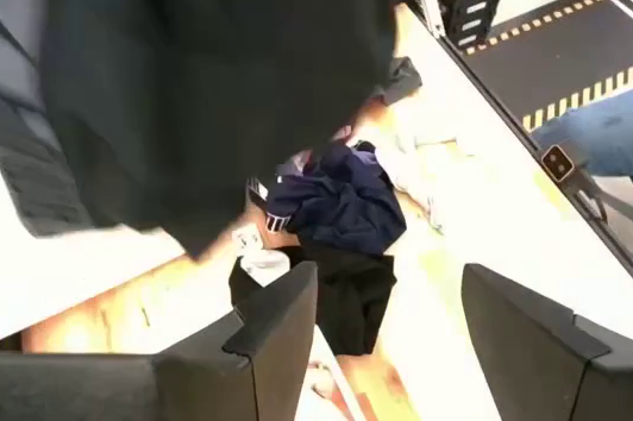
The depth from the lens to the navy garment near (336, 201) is 48cm.
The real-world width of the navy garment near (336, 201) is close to 14cm.
